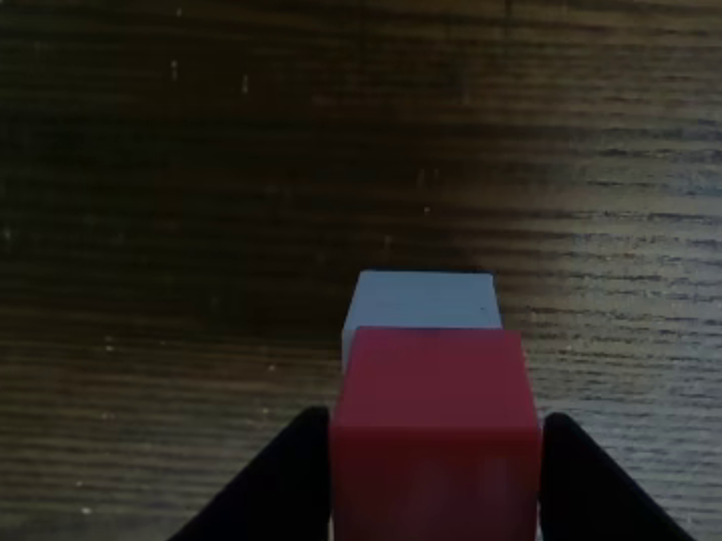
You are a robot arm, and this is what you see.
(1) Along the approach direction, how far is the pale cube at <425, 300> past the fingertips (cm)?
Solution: ~2.5cm
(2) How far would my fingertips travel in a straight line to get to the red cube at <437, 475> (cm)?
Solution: ~2.0cm
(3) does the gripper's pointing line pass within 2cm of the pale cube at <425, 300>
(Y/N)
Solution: Y
